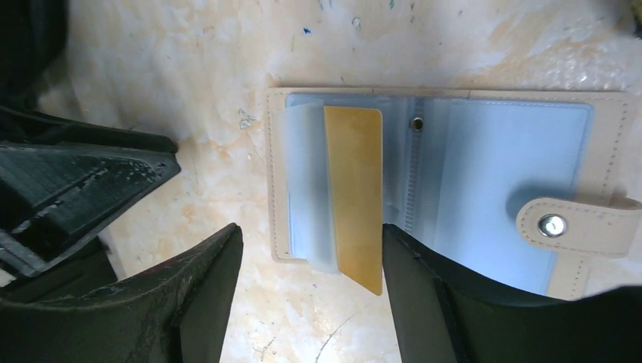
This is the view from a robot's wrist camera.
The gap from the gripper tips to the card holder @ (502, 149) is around 9 cm.
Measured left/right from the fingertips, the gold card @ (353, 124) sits 2 cm right.
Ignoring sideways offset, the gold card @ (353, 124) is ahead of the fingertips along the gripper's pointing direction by 3 cm.
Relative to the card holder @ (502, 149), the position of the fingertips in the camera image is lower.
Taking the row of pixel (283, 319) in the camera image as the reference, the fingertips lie above it.
